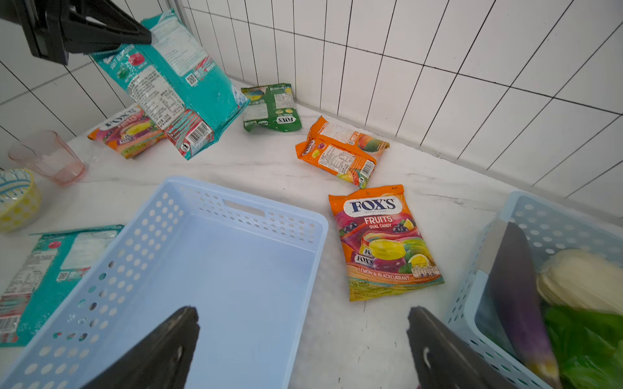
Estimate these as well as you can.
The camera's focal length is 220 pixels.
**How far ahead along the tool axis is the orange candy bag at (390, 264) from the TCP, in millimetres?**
Around 175 millimetres forward.

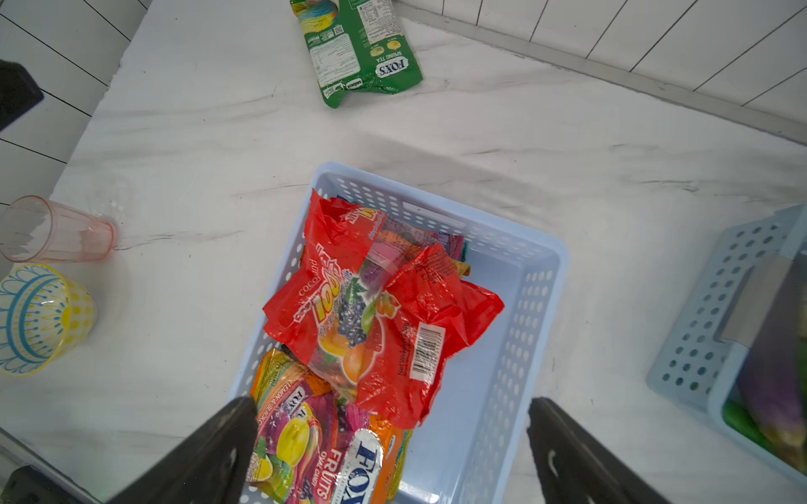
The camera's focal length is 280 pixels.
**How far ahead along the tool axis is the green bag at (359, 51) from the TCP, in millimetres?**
Around 382 millimetres forward.

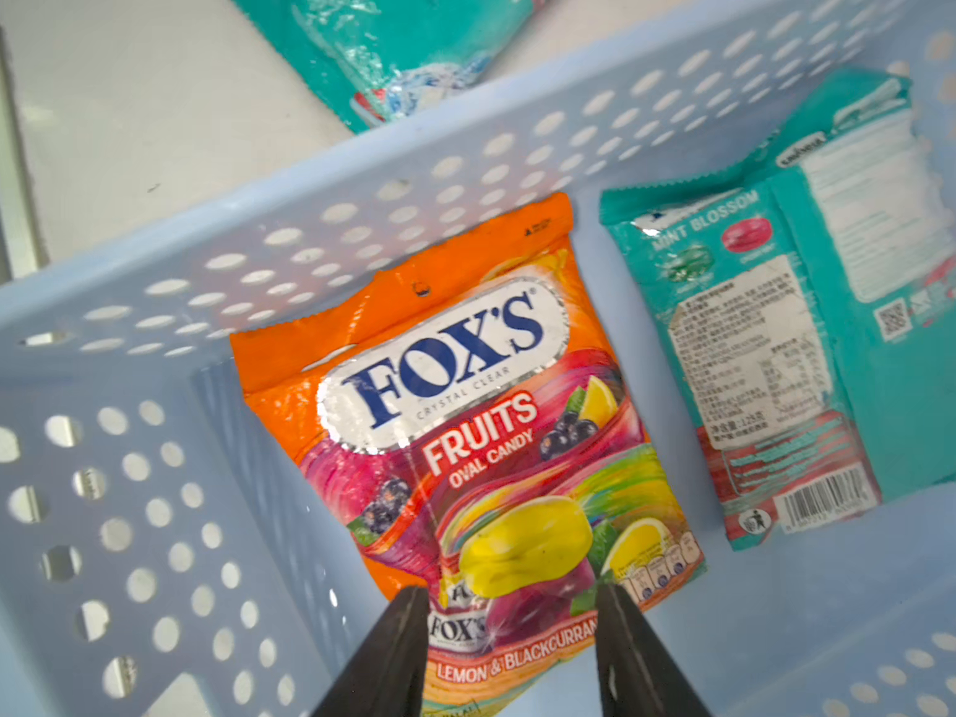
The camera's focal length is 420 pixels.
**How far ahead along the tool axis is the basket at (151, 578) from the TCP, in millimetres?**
Around 18 millimetres forward.

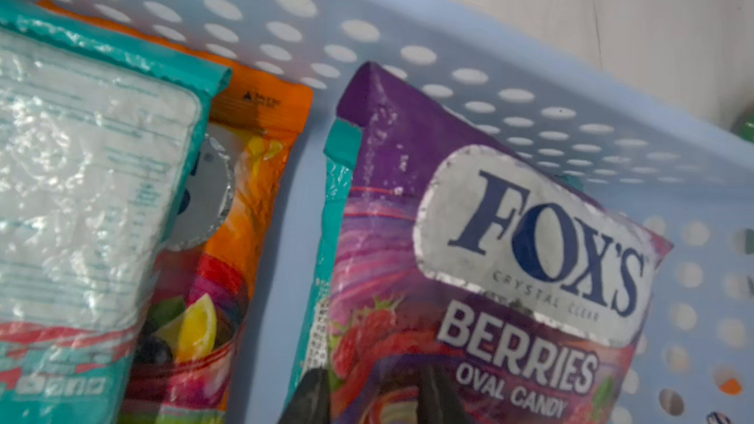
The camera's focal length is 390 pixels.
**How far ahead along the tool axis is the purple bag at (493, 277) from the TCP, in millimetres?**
Around 8 millimetres forward.

